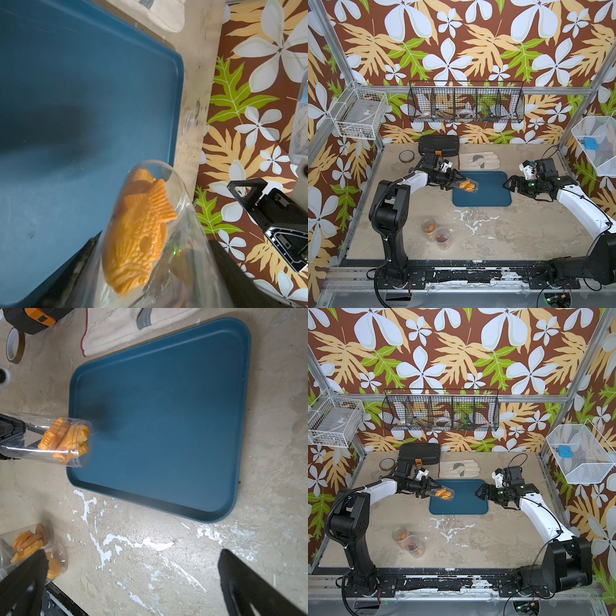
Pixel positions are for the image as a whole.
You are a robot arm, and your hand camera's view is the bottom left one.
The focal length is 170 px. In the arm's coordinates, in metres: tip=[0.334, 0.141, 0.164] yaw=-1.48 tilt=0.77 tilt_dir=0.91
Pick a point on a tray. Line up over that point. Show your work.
Tray: pixel (165, 428)
Spot straight below the gripper: (201, 509)
Gap right in the picture ≈ -0.046 m
Gap up in the picture ≈ 0.101 m
Picture right, in the arm's axes = (cos(yaw), sin(yaw)) = (cos(-1.48), sin(-1.48)) = (0.091, -0.996)
Picture up, in the arm's axes = (-sin(yaw), cos(yaw)) = (0.996, 0.091)
Move = gap right * picture right + gap up * picture up = -0.046 * (0.091, -0.996) + 0.101 * (0.996, 0.091) = (0.096, 0.055) m
Target = tip + move = (0.334, 0.141) + (0.096, 0.055) = (0.430, 0.196) m
Distance to move = sqrt(0.096^2 + 0.055^2) = 0.111 m
Lined up before moving (within 0.02 m)? 0.111 >= 0.02, so no
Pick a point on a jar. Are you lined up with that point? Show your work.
Jar: pixel (35, 441)
Spot straight below the gripper: (201, 509)
Gap right in the picture ≈ -0.181 m
Gap up in the picture ≈ 0.079 m
Picture right, in the arm's axes = (cos(yaw), sin(yaw)) = (cos(-1.48), sin(-1.48)) = (0.091, -0.996)
Picture up, in the arm's axes = (-sin(yaw), cos(yaw)) = (0.996, 0.091)
Move = gap right * picture right + gap up * picture up = -0.181 * (0.091, -0.996) + 0.079 * (0.996, 0.091) = (0.062, 0.187) m
Target = tip + move = (0.334, 0.141) + (0.062, 0.187) = (0.396, 0.328) m
Distance to move = sqrt(0.062^2 + 0.187^2) = 0.197 m
Lined up (within 0.02 m)? 0.197 >= 0.02, so no
